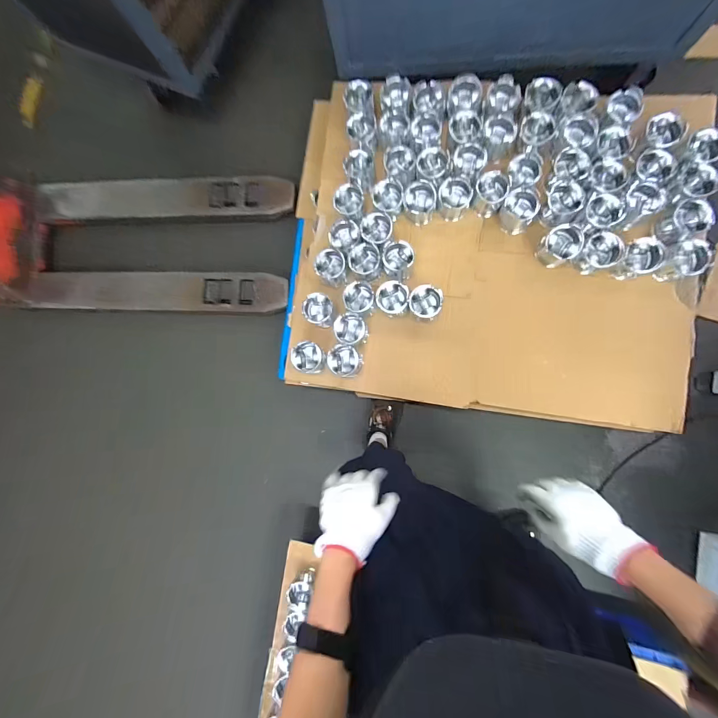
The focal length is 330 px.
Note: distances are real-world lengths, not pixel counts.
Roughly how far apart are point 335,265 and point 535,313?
63.3 centimetres

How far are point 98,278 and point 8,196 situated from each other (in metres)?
0.513

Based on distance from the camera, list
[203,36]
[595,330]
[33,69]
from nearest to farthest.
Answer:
[595,330] → [203,36] → [33,69]

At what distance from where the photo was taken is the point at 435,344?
1.066 metres

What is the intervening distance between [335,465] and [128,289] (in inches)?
40.96

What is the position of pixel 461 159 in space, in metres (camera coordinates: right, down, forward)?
(0.295, -0.575, 0.957)

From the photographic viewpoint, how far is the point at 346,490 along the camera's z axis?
1.648 ft

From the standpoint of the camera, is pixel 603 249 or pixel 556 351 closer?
pixel 603 249

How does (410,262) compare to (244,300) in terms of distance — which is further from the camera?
(244,300)

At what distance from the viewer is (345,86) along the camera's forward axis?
1.025 metres

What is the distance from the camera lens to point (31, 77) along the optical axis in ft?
5.441

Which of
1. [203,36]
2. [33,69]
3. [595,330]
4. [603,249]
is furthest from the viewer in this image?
[33,69]

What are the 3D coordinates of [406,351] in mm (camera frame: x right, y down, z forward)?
(155, -26, 1092)

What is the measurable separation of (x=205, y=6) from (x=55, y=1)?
1.674 feet

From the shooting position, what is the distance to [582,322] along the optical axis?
1.005 meters

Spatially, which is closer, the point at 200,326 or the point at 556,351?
the point at 556,351

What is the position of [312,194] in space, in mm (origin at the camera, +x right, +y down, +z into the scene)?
(-153, -549, 1108)

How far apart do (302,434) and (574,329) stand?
0.975 meters

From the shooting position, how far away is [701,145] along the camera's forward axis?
2.885 ft

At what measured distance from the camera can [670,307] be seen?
0.915 meters

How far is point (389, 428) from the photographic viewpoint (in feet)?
3.879

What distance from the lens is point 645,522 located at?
118.4 cm

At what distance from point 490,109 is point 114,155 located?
5.108ft
